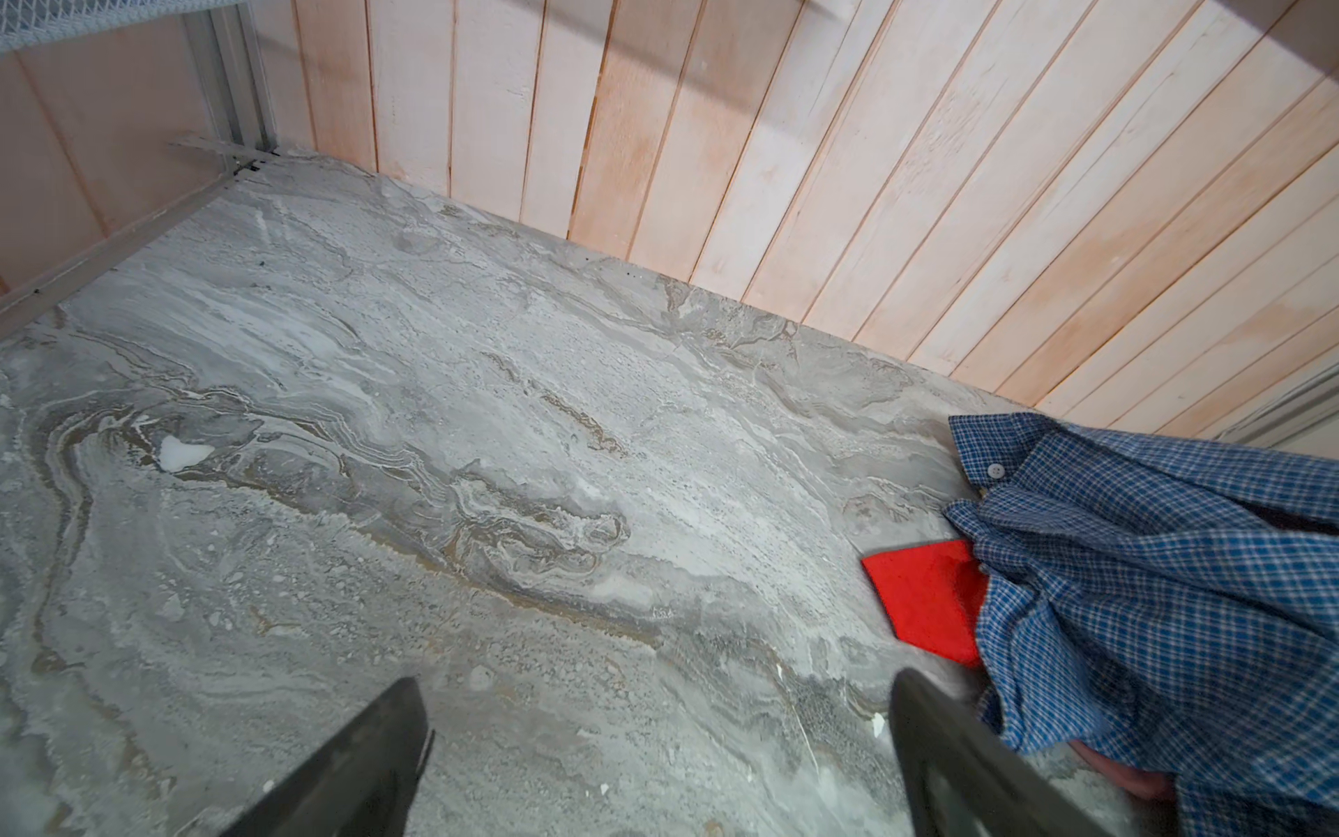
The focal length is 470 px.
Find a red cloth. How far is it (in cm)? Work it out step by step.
Pixel: (932, 582)
Edges: (921, 546), (940, 655)
Span in the image = √((940 − 921)² + (655 − 546)²) = 111 px
True span ≈ 7.2 cm
Distance from the camera = focal length × true span ÷ span in the image = 470 × 7.2 ÷ 111 = 30.5 cm
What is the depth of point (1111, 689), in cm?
28.0
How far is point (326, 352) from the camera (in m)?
0.289
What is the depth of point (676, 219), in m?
0.455
